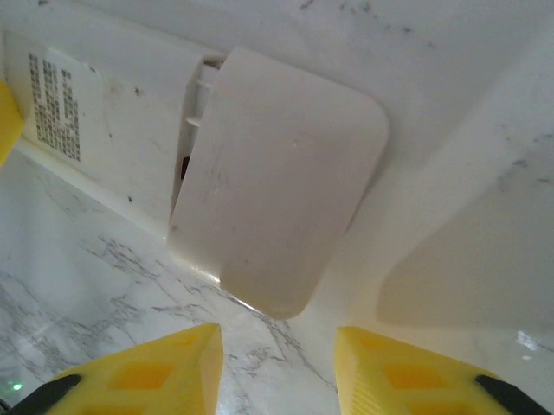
How much distance separates the camera from the skewed rounded white cover located at [277, 190]?
[1] 15.4 centimeters [2] 7.5 centimeters [3] 3.7 centimeters
2
What lateral and vertical jog brings the TCP onto the line toward the skewed rounded white cover located at [277, 190]?
[1] left by 0.0 centimeters and up by 4.4 centimeters [2] left by 0.0 centimeters and down by 4.4 centimeters
1
